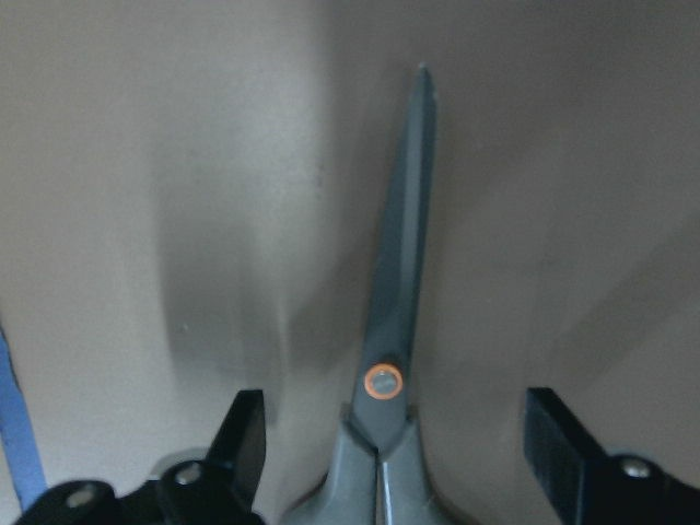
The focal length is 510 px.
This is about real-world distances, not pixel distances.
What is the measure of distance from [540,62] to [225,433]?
0.377 ft

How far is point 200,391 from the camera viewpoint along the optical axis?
0.513ft

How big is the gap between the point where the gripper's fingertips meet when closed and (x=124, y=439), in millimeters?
89

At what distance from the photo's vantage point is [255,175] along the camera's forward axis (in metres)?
0.13

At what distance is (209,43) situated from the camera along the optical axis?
4.76 inches

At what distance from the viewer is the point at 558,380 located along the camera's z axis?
0.506ft

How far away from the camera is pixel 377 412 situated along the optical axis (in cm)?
15.1

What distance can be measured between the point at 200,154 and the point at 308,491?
0.374 ft

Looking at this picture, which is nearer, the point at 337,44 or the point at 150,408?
the point at 337,44

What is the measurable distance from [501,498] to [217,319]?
0.11 meters

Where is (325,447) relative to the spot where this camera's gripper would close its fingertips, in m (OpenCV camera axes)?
(-0.022, 0.021, 0.005)

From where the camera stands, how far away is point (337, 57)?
122 mm

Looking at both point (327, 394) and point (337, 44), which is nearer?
point (337, 44)

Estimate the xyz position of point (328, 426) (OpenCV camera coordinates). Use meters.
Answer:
(-0.009, 0.052, 0.161)

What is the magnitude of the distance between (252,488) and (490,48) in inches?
4.84

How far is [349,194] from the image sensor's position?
134 millimetres

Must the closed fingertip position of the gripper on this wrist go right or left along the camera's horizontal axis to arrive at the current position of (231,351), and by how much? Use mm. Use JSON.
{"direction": "left", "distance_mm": 49}

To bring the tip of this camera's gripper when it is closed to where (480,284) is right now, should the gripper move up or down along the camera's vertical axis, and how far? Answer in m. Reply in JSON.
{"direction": "up", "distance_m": 0.032}

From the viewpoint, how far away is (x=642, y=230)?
13.7 centimetres

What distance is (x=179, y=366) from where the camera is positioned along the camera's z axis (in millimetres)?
153

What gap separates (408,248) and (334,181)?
26mm

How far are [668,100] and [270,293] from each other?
11.4 centimetres

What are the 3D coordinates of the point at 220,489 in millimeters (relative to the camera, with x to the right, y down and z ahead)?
(-26, 43, 96)

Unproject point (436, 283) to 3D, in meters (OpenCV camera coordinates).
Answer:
(0.022, 0.006, 0.143)

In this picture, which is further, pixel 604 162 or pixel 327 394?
pixel 327 394
